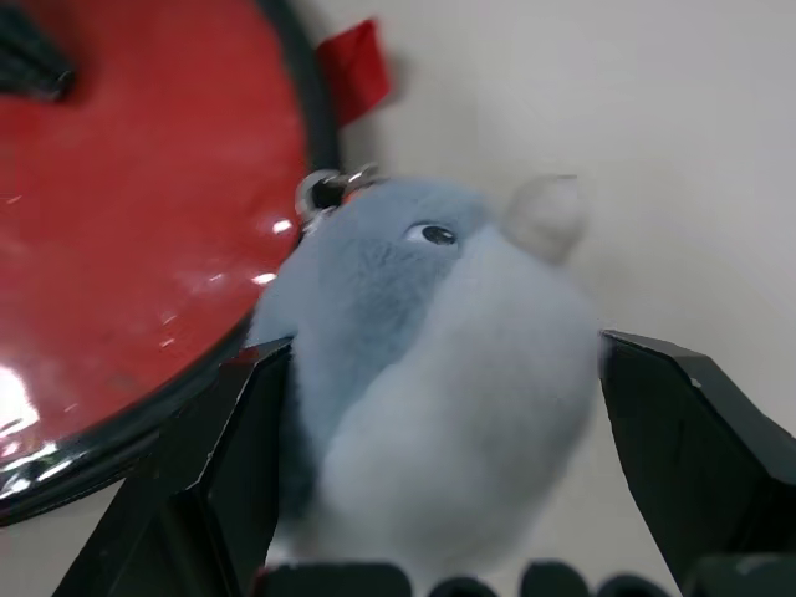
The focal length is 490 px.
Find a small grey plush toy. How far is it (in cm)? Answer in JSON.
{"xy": [445, 345], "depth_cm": 8.3}
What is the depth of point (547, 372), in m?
0.086
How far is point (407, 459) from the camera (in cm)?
7.6
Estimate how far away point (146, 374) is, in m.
0.127
